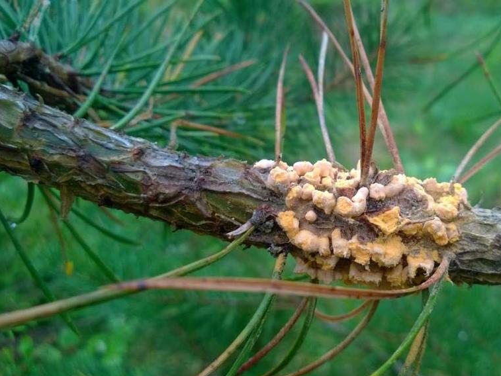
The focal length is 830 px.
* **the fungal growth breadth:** 2.0cm
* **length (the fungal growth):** 3.9cm
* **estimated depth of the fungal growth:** 15.0cm
